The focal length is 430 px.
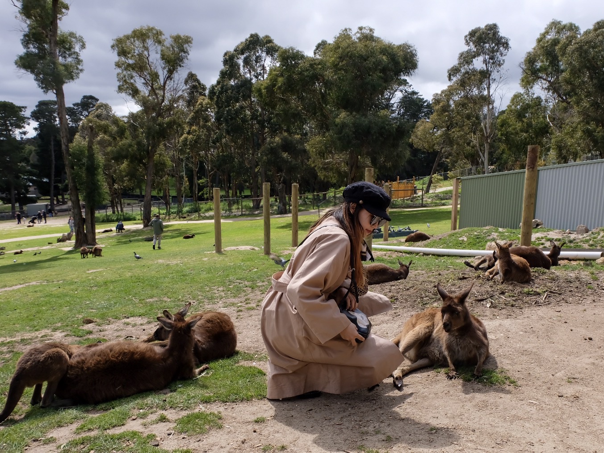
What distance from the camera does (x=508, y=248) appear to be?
7907mm

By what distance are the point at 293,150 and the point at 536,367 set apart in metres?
42.6

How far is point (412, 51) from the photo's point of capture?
37.4m

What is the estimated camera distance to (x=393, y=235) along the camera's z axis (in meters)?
21.4

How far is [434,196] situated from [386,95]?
1233cm

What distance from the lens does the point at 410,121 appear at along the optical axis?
3694 centimetres

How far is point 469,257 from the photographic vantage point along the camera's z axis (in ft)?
40.6

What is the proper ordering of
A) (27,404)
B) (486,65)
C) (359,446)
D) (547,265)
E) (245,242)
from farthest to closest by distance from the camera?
(486,65), (245,242), (547,265), (27,404), (359,446)

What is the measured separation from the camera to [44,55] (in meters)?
27.0

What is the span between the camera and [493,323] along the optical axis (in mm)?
6189

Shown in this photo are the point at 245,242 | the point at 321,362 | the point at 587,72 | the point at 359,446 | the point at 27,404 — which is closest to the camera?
the point at 359,446

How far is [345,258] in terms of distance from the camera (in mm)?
3663

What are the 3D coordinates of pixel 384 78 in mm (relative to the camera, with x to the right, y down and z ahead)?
(6900, -12353, 35937)

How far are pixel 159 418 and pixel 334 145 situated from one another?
1273 inches

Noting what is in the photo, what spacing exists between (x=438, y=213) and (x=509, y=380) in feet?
101

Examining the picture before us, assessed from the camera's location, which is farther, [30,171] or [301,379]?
[30,171]

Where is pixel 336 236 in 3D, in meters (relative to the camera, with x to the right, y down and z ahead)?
(0.29, 0.09, 3.64)

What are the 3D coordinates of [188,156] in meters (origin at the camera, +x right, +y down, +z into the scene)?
(-16.05, -9.93, 59.99)

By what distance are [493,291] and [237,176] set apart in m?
49.2

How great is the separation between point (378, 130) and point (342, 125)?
284 centimetres

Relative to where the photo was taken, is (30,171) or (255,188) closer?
(255,188)

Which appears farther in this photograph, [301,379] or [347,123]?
[347,123]

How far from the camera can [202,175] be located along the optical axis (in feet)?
244
